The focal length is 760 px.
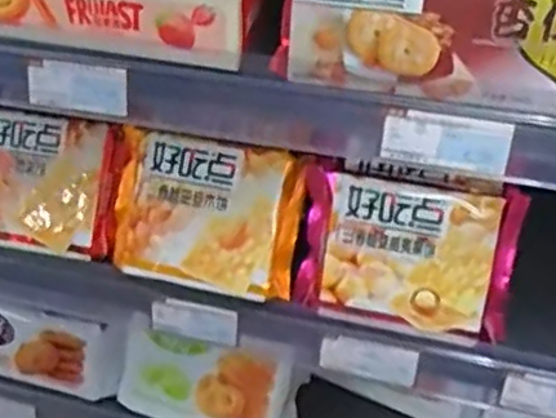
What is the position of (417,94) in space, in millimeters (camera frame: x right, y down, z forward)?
(84, -70, 467)

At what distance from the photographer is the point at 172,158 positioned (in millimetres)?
603

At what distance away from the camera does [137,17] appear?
0.472 m

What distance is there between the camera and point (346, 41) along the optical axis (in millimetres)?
456

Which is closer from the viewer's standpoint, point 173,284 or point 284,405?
point 173,284

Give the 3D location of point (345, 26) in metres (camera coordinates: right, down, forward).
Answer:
(0.040, -0.110, 0.451)

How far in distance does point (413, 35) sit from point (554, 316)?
36.5 centimetres

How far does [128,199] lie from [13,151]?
0.362 ft

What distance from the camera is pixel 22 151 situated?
0.626 m

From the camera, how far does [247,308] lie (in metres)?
0.626

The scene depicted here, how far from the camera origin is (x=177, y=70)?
487 mm

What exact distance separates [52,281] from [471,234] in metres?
0.374

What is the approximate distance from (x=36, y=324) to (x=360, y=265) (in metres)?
0.364

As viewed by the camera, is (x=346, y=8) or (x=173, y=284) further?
(x=173, y=284)

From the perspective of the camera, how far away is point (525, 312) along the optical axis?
2.362 ft

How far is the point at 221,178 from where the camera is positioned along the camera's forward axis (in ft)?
1.972

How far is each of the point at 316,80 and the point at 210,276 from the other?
0.206 m

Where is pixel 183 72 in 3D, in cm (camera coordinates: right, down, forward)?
(-6.2, -8.9, 48.7)

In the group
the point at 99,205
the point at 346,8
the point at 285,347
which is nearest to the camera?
the point at 346,8

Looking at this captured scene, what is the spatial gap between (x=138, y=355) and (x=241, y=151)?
0.879ft

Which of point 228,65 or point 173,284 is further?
point 173,284

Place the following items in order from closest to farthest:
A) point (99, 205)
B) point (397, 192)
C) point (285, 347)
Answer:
point (397, 192)
point (99, 205)
point (285, 347)

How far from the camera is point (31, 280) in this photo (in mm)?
700
